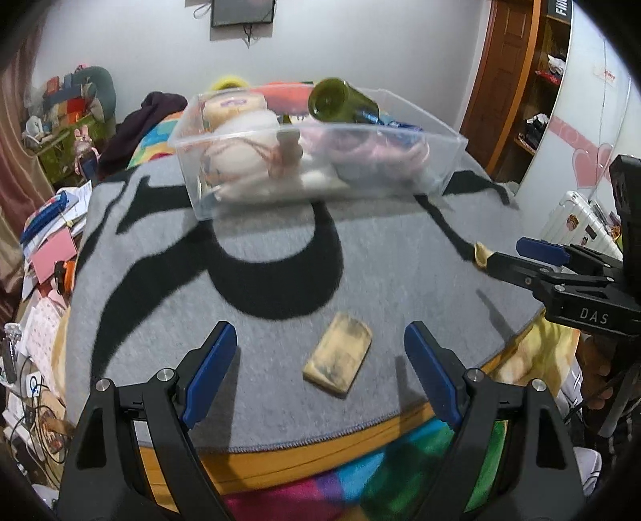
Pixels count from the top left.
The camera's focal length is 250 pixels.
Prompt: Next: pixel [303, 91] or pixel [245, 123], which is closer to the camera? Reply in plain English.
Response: I'd say pixel [245, 123].

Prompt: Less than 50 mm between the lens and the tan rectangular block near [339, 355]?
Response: No.

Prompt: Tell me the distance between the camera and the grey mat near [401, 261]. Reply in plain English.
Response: The depth is 179 mm.

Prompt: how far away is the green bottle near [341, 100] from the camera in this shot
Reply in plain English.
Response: 160 mm.

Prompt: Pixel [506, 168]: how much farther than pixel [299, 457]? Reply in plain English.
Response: About 1115 mm further away.

